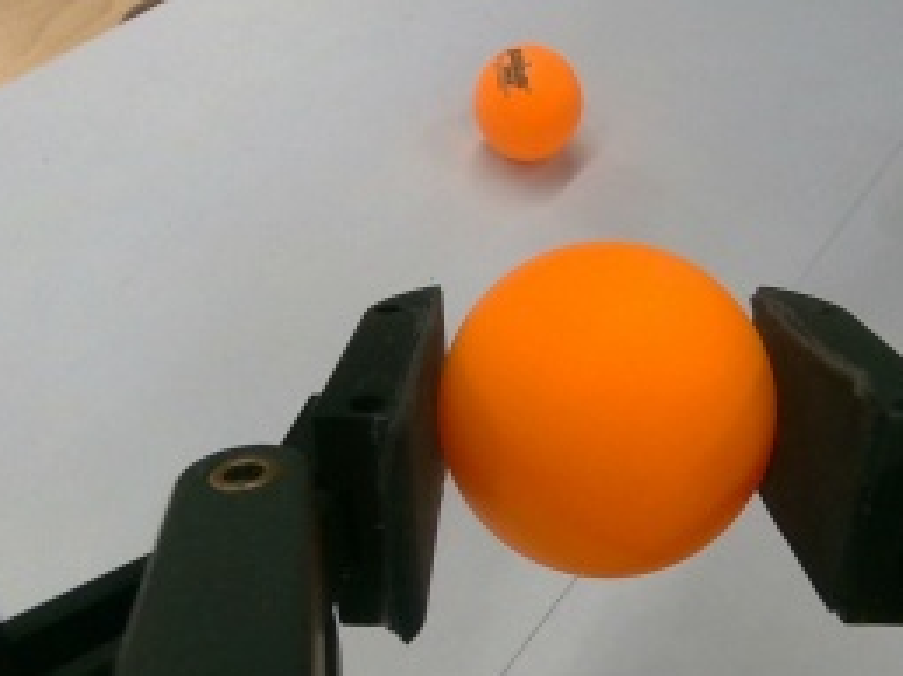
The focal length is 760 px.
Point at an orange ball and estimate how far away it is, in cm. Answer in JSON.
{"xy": [526, 82], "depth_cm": 26.4}
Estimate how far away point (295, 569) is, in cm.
6.3
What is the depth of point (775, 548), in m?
0.219
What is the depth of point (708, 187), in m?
0.296
